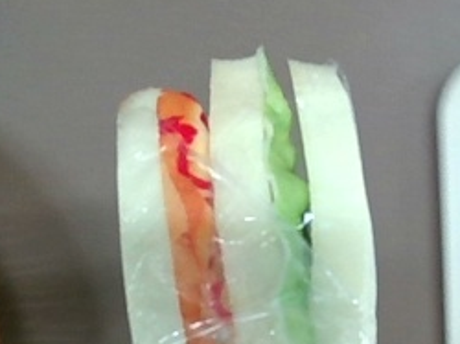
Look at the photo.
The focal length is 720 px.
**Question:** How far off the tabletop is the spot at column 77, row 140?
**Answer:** 0.0 cm

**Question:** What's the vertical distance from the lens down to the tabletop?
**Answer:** 38.0 cm

